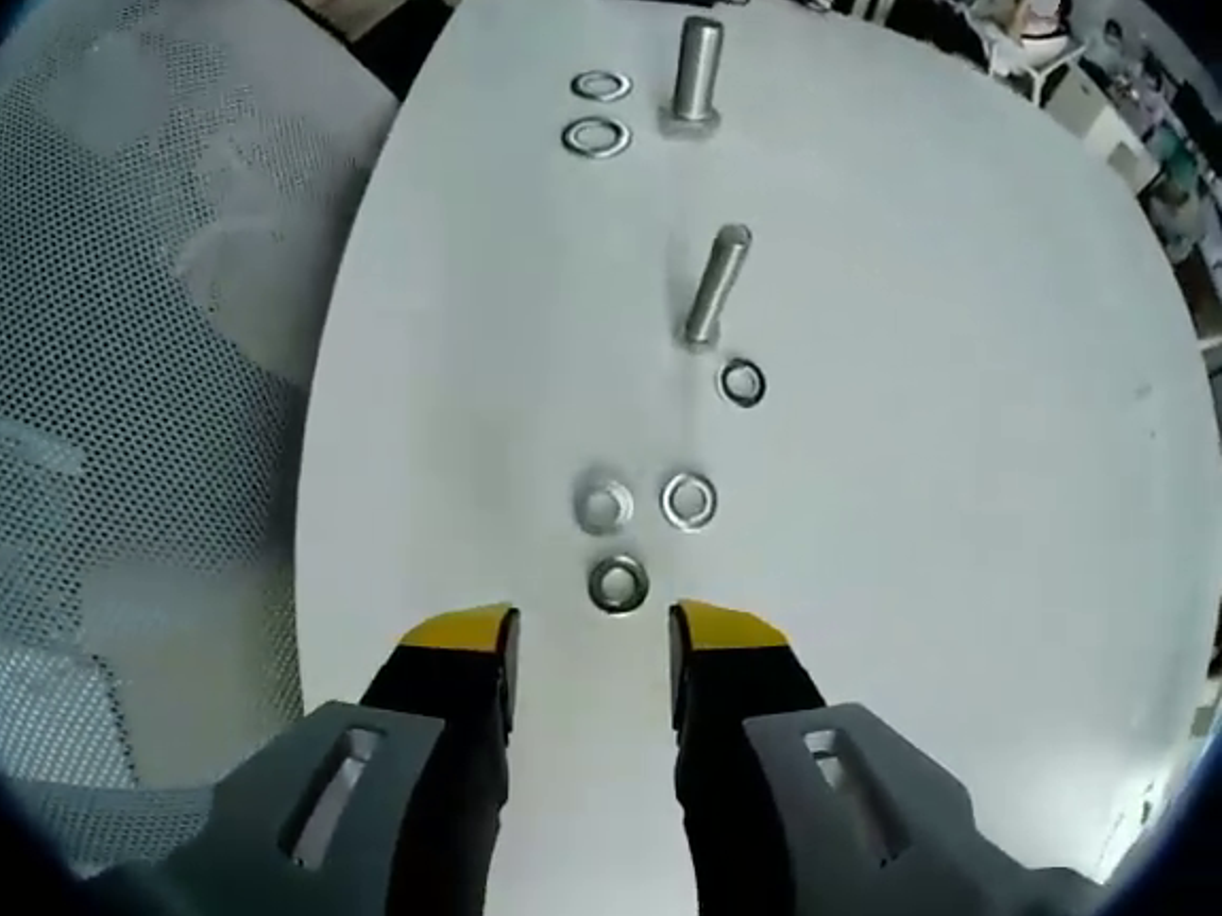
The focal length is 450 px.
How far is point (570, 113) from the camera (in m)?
0.21
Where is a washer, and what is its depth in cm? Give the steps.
Location: (617, 583)
Opposite edges: (589, 584), (647, 584)
Size in the image = 647 − 589 = 58 px
True size ≈ 1.9 cm
Distance = focal length × true size ÷ size in the image = 450 × 1.9 ÷ 58 = 14.7 cm
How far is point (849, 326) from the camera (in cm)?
16.1
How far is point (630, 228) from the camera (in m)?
0.18
